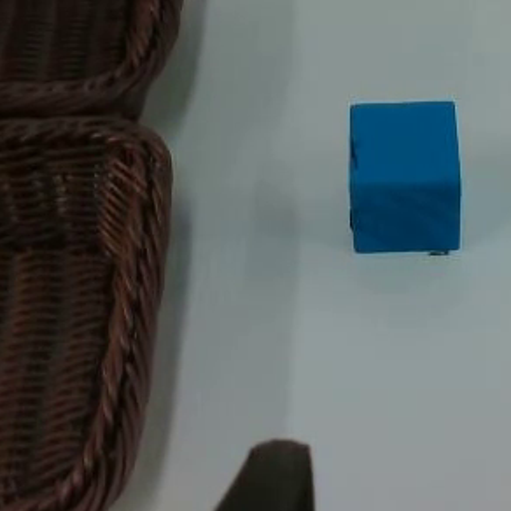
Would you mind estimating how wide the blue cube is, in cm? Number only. 4.8
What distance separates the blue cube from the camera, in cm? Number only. 45.3
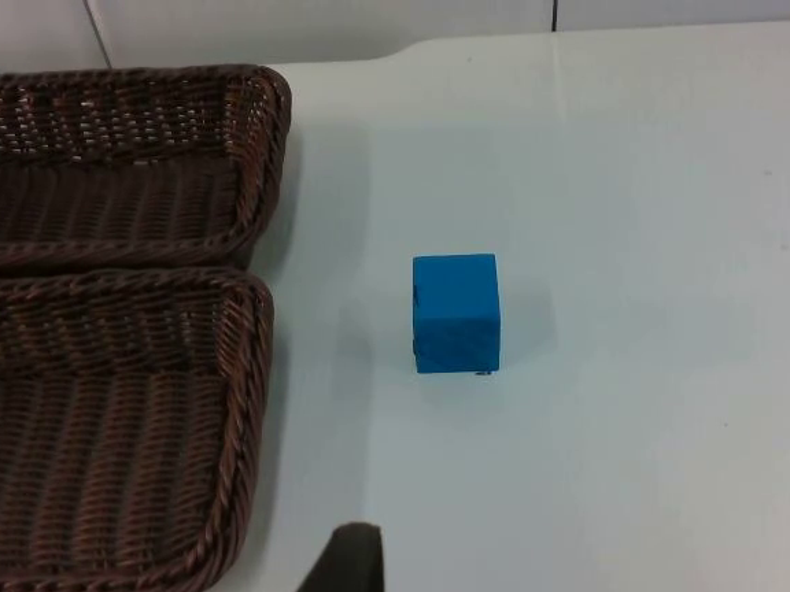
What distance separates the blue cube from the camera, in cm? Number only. 45.3
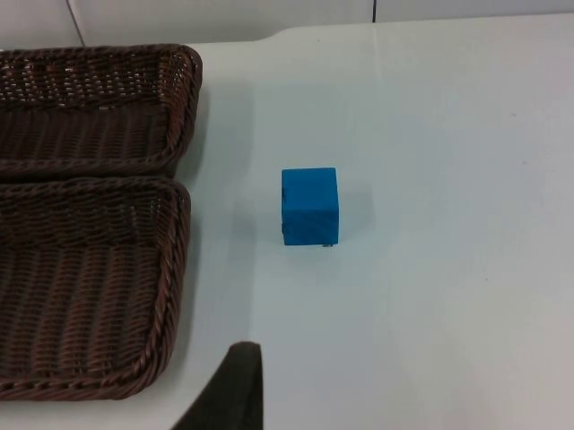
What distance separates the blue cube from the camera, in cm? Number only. 45.3
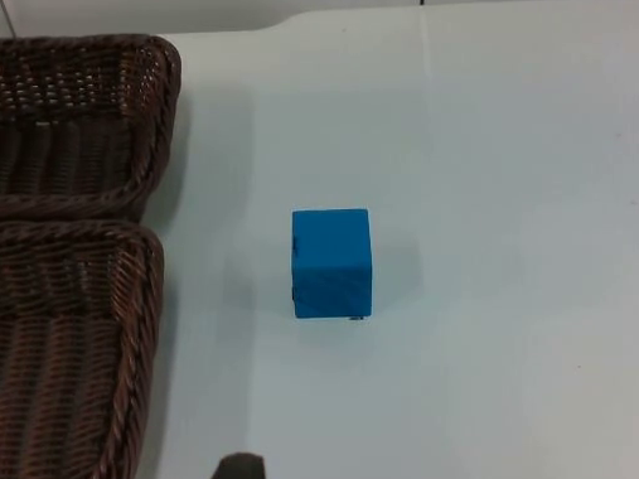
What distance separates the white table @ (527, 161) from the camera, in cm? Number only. 56.9
